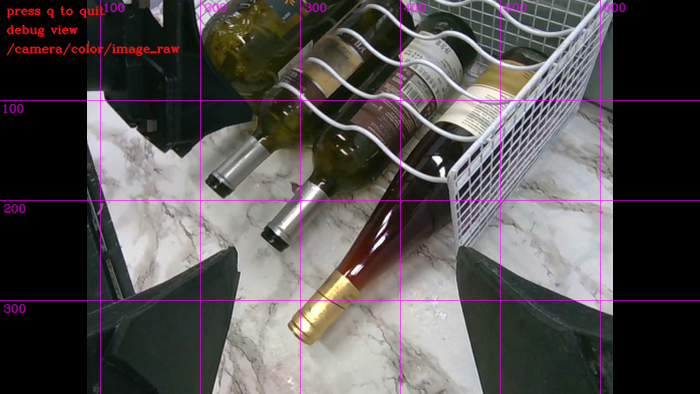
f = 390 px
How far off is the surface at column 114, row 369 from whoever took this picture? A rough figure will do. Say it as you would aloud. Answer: eight centimetres
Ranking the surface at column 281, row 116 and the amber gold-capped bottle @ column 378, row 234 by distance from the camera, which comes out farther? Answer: the surface at column 281, row 116
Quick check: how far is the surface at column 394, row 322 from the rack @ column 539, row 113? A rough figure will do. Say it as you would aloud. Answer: twenty-one centimetres
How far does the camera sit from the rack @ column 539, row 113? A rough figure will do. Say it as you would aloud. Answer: twenty-nine centimetres
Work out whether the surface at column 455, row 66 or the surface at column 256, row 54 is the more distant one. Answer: the surface at column 455, row 66
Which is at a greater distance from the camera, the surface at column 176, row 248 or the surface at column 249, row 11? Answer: the surface at column 176, row 248
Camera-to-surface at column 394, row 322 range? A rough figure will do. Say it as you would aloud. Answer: thirty-four centimetres
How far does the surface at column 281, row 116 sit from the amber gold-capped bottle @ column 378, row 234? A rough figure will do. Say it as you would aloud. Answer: seventeen centimetres
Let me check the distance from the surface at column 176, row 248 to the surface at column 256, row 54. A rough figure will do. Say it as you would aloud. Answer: twenty-four centimetres
